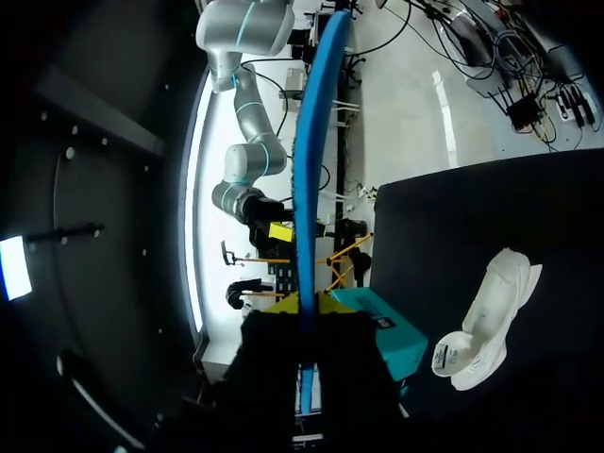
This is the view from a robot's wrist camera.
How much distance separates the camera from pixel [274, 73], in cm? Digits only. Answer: 297.2
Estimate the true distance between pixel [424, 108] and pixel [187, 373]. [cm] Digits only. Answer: 488.6
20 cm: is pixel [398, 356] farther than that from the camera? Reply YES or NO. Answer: YES
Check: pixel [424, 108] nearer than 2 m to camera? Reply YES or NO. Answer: YES
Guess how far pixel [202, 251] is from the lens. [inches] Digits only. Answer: 117.0
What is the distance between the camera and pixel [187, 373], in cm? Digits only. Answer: 226.3
